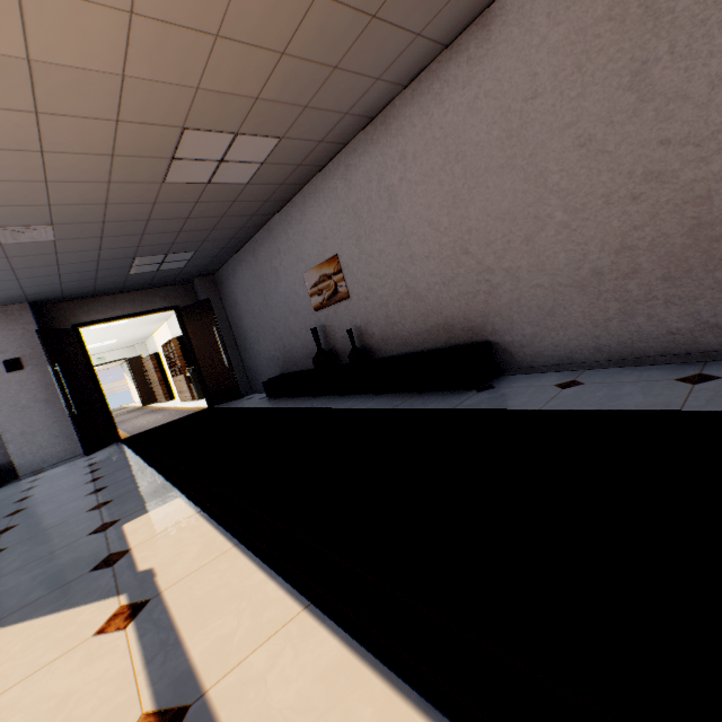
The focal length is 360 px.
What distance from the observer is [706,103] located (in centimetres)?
215

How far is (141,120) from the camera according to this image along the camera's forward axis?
2.93 m

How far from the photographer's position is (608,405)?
2242mm

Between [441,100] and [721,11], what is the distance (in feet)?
6.18

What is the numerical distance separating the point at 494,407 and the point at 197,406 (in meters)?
8.93

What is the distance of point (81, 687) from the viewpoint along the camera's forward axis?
1259 millimetres

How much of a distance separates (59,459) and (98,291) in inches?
128

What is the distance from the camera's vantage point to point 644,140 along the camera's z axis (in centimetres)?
240

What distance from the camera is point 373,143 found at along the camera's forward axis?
4047mm

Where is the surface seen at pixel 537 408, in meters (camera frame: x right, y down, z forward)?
(1.24, 0.34, 2.53)

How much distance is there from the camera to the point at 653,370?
102 inches

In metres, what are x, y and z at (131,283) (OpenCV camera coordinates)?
(-4.67, -1.57, 7.34)

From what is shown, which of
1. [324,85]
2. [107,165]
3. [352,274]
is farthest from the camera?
[352,274]

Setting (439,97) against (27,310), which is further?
(27,310)

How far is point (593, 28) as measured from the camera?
7.97 ft

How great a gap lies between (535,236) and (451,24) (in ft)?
5.96

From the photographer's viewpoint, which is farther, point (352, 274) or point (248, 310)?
point (248, 310)

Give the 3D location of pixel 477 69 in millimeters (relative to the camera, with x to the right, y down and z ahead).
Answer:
(980, -2449, 3031)

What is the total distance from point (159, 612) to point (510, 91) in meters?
4.07

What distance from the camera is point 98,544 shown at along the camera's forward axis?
2467 mm

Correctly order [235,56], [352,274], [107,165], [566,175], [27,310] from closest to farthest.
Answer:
[235,56] < [566,175] < [107,165] < [352,274] < [27,310]

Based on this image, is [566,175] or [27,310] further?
[27,310]

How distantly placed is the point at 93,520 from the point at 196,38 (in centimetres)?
367
